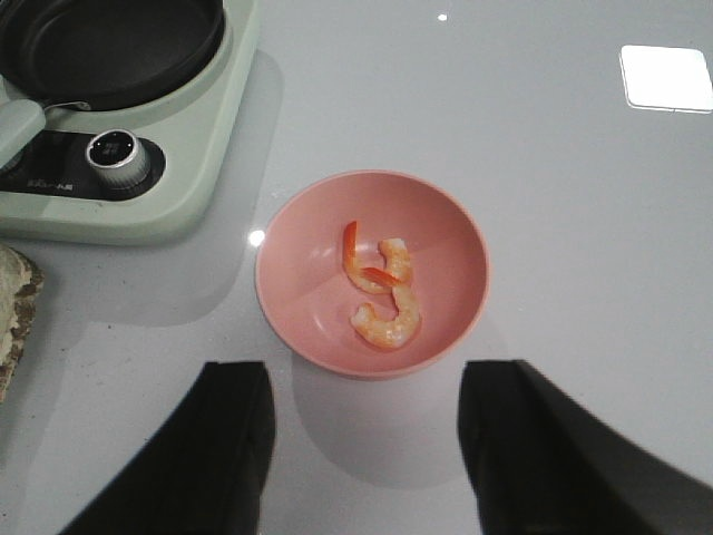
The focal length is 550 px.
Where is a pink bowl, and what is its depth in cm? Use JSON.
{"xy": [308, 298], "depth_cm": 35.4}
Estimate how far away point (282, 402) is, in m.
0.336
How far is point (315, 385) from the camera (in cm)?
34.1
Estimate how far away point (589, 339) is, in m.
0.353
